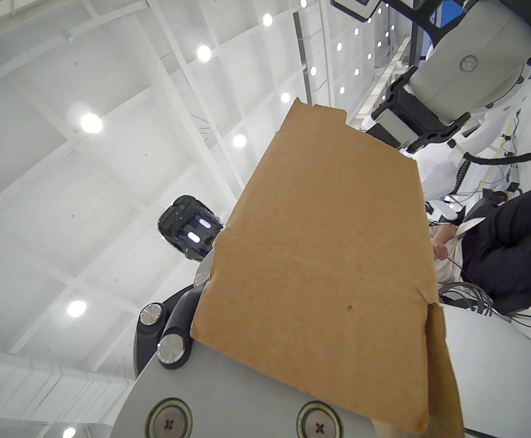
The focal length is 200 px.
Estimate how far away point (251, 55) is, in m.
3.924
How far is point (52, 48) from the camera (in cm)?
230.0
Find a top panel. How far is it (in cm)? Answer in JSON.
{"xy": [332, 257], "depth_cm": 7.1}
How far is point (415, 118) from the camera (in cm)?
10.7
